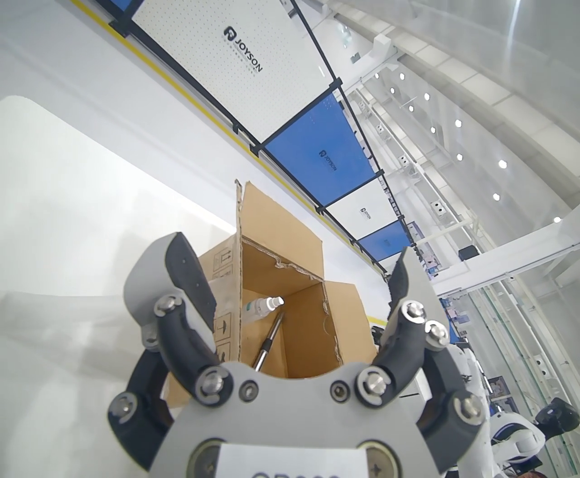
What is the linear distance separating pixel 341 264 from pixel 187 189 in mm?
2502

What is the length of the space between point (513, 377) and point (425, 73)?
8161 millimetres

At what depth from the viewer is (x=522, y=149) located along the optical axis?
167.35 inches

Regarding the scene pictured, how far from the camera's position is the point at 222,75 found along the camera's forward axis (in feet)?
6.221

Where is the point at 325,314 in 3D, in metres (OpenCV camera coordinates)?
(0.073, 0.181, 0.521)

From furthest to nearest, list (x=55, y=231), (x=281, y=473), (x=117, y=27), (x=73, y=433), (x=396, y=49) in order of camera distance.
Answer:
1. (x=396, y=49)
2. (x=117, y=27)
3. (x=55, y=231)
4. (x=73, y=433)
5. (x=281, y=473)

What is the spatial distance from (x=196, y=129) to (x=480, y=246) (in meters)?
6.628

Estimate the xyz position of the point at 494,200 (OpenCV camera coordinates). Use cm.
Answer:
(507.0, -99.2, 526.3)

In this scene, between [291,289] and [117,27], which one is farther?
[117,27]

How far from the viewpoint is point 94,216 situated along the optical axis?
0.341m

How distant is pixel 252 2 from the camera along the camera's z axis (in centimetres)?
152.3

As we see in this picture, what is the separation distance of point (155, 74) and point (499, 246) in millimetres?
7131

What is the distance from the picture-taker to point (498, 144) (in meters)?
4.595

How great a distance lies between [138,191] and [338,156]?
2679mm

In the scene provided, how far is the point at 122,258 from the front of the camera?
350 mm

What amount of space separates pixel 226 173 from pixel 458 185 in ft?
20.697

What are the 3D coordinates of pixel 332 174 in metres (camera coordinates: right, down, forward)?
(0.512, -0.895, 2.990)

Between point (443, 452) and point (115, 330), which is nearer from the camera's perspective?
point (443, 452)

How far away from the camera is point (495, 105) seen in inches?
161.94

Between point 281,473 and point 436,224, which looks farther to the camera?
point 436,224

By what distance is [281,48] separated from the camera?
179.7cm

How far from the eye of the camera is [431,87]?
5326 millimetres

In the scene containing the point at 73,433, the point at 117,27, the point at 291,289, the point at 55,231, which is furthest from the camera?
the point at 117,27
